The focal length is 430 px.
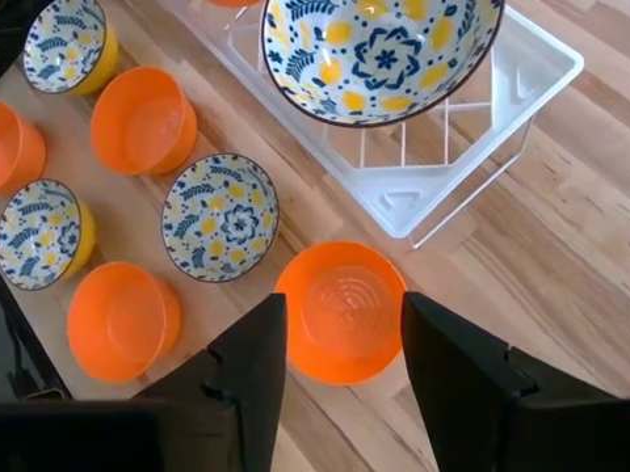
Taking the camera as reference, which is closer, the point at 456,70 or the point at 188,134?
the point at 456,70

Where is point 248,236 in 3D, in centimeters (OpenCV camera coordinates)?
(-6.6, 0.1, 42.5)

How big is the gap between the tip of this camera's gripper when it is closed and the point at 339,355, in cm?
29.4

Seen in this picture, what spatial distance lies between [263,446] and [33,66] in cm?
58.6

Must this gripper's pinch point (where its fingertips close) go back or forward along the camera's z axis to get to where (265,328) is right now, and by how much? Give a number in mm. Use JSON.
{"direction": "back", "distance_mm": 28}

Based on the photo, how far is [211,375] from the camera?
0.206 feet

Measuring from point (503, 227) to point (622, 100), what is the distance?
14.2 cm

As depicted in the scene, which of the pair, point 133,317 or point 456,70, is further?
point 133,317

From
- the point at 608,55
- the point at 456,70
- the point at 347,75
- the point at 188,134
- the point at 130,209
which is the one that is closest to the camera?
the point at 456,70

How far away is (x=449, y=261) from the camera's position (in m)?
0.375

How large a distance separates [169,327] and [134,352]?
0.069 metres

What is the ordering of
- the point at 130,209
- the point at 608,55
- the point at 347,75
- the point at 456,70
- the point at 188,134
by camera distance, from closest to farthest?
the point at 456,70 < the point at 347,75 < the point at 608,55 < the point at 188,134 < the point at 130,209

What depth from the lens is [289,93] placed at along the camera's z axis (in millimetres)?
216

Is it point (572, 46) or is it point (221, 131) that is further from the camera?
point (221, 131)

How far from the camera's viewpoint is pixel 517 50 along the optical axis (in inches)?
9.43

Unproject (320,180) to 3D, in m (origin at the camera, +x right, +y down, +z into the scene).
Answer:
(0.006, -0.055, 0.421)

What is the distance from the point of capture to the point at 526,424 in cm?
5.4

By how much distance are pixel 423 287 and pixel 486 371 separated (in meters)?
0.323

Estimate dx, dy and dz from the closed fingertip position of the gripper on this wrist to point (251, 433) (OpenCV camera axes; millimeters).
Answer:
(-19, 12, -44)

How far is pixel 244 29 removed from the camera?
47.1 centimetres

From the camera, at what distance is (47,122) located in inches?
21.57

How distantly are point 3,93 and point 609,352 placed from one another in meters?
0.771

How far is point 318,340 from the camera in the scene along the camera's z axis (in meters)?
0.396

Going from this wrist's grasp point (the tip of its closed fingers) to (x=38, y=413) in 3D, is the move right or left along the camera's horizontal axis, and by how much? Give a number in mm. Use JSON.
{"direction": "left", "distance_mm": 32}

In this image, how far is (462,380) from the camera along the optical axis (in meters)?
0.071

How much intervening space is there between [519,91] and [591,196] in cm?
16.4

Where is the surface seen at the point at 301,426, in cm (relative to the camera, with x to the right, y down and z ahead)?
(-1.3, 17.8, 39.3)
